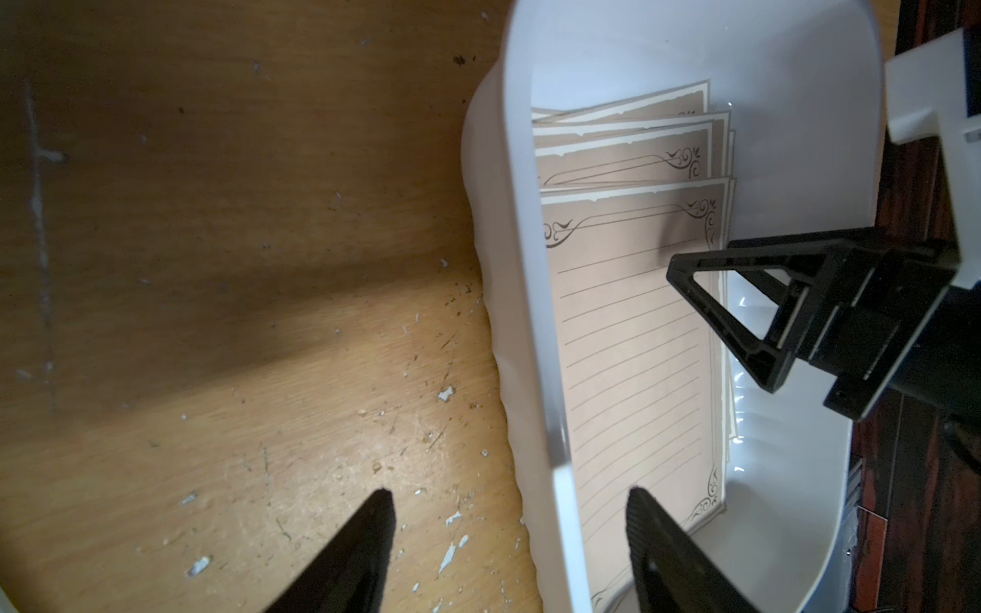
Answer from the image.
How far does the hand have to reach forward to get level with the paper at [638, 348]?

roughly 118 millimetres

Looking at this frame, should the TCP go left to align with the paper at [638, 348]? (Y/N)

N

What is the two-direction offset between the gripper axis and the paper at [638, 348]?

85 millimetres to the right and 28 millimetres down

